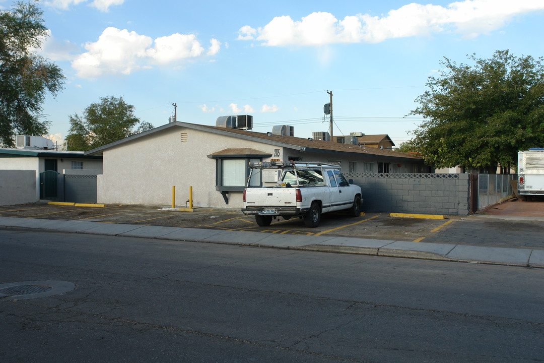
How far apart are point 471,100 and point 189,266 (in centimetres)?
2716

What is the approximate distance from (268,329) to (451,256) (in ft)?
21.4

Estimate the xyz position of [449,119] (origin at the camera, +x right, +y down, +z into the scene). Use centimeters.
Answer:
(1248, -434, 3269)

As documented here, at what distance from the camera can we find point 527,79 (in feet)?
102

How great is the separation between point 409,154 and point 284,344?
3463 cm

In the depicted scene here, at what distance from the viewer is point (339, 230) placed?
1444cm

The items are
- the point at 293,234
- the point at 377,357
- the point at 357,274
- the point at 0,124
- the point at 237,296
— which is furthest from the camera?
the point at 0,124

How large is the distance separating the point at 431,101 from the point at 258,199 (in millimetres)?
23474

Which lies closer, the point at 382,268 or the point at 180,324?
the point at 180,324

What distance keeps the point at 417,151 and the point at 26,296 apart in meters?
33.1

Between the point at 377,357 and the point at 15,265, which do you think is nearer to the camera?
the point at 377,357

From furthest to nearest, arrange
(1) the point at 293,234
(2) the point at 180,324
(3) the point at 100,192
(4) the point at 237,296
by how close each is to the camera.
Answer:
(3) the point at 100,192 > (1) the point at 293,234 > (4) the point at 237,296 > (2) the point at 180,324

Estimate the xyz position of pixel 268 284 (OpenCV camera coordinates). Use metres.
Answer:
(-0.06, 1.70, 7.67)

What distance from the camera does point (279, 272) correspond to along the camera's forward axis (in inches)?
344

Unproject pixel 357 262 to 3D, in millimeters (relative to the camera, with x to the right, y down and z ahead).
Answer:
(1823, 1737, 9930)

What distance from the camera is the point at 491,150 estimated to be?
3022 centimetres

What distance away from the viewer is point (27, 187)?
25797mm

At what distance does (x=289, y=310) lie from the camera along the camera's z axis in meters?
6.20

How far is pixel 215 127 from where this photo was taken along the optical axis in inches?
874

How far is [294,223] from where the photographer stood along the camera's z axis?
53.6ft

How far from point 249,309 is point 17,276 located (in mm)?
4584

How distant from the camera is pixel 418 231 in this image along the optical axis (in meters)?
14.1

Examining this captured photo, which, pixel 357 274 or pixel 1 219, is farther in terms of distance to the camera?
pixel 1 219
